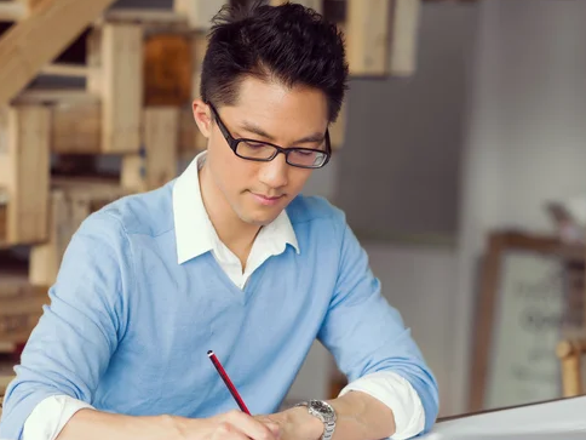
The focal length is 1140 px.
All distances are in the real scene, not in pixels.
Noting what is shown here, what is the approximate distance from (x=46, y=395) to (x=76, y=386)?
0.22 ft

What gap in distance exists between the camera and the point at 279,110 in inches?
67.3

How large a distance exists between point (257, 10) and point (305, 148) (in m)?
0.24

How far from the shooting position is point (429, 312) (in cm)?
607

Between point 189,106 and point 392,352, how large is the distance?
167 centimetres

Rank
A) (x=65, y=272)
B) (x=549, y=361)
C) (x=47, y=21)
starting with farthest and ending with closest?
1. (x=549, y=361)
2. (x=47, y=21)
3. (x=65, y=272)

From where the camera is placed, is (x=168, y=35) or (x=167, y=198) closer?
(x=167, y=198)

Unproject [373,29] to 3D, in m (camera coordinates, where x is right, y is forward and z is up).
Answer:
(0.25, 3.57, 0.60)

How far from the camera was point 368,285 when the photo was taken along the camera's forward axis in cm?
201

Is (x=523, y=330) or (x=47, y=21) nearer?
(x=47, y=21)

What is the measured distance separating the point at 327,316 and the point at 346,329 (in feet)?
0.18

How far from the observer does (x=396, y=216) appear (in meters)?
7.56

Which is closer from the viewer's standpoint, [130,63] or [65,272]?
[65,272]

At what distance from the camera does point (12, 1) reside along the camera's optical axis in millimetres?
3412

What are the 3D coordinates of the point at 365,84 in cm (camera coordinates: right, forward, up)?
(47, 747, 89)

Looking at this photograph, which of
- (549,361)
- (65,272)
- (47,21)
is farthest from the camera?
(549,361)

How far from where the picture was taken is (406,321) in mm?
6181

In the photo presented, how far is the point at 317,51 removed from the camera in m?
1.75

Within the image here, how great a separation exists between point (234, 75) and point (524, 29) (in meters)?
4.22

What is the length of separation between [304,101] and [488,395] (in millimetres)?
4191

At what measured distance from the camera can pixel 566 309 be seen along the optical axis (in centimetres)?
538

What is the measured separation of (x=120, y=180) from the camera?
11.6ft

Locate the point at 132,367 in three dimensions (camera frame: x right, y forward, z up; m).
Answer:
(-0.25, 1.80, -0.23)
